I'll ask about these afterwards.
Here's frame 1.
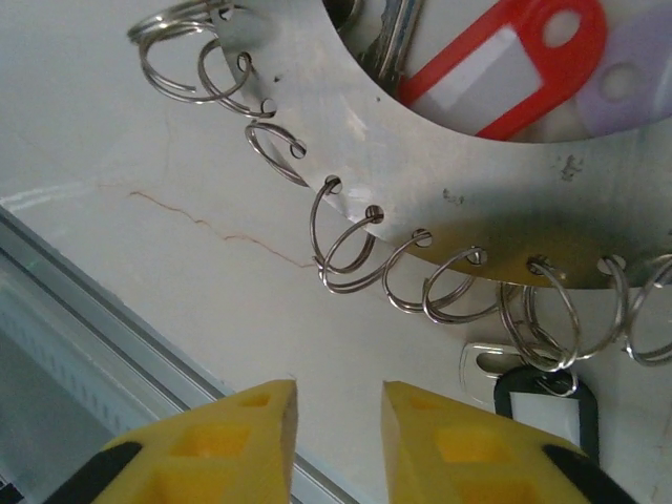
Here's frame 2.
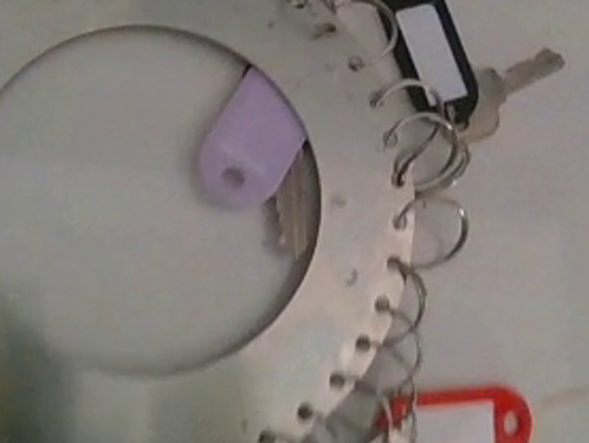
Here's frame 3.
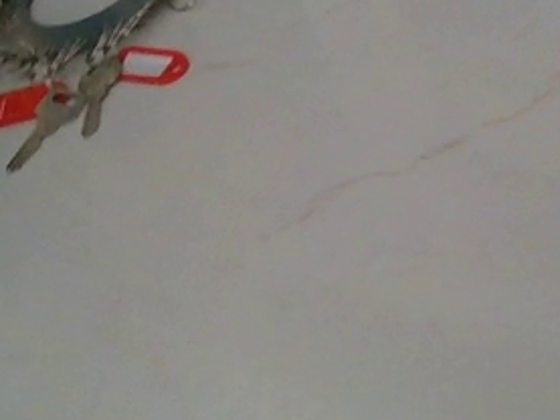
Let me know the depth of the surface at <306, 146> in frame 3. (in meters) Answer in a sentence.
The z-distance from the camera to the surface at <306, 146> in frame 3 is 0.339 meters.

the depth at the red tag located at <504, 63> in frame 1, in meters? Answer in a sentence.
The red tag located at <504, 63> in frame 1 appears at a camera distance of 0.077 meters.

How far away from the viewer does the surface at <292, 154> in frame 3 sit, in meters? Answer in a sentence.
Relative to the camera, the surface at <292, 154> in frame 3 sits at a depth of 0.339 meters.

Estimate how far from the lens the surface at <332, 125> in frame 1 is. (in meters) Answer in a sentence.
The range from the camera to the surface at <332, 125> in frame 1 is 0.089 meters.

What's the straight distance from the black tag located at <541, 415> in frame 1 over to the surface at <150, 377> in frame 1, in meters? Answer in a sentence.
The actual distance between the black tag located at <541, 415> in frame 1 and the surface at <150, 377> in frame 1 is close to 0.184 meters.

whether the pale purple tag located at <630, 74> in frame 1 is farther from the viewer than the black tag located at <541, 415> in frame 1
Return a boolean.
false

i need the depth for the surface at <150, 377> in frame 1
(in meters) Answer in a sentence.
The surface at <150, 377> in frame 1 sits 0.211 meters from the camera.

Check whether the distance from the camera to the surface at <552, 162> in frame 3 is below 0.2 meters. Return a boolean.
false

